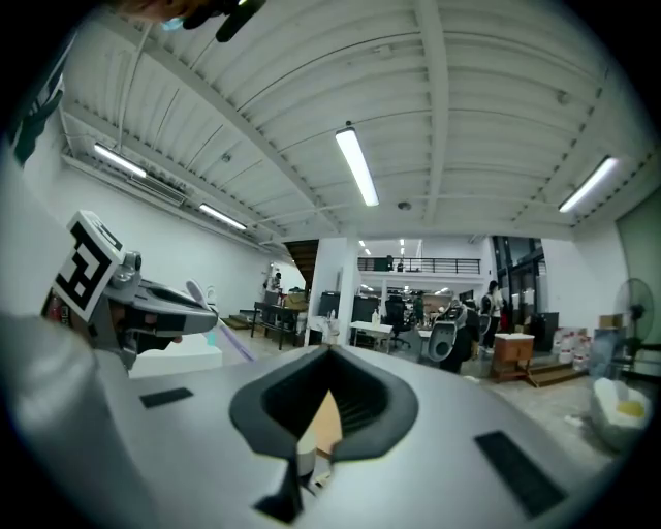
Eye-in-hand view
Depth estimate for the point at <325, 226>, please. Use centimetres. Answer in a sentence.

Measured from the camera, the point at <325, 226> is 362.1 cm away.

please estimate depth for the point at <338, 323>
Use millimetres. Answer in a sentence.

The estimated depth of the point at <338, 323> from the camera is 2893 mm.

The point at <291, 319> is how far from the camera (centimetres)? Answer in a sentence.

The distance between the lens and the point at <291, 319> is 356.9 cm.

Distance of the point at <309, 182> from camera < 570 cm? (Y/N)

Y

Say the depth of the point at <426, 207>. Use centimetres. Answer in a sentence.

Seen from the camera, the point at <426, 207> lies at a depth of 238.1 cm.

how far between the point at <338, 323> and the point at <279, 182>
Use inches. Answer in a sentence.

In the real scene, the point at <338, 323> and the point at <279, 182> are separated by 107.9 in, point to point.

